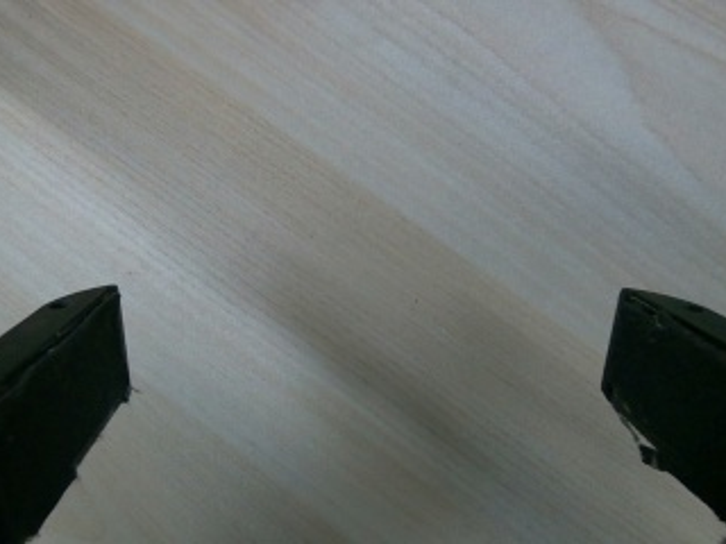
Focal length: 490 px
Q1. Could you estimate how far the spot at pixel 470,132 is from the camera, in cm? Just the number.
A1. 13.2

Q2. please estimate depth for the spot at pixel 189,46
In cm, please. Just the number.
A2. 13.4

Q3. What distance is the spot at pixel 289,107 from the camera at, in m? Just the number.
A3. 0.134

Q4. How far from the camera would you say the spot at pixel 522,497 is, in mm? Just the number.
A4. 136

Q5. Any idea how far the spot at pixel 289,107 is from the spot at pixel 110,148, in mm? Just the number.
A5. 54

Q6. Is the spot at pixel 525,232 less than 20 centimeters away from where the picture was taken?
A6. Yep

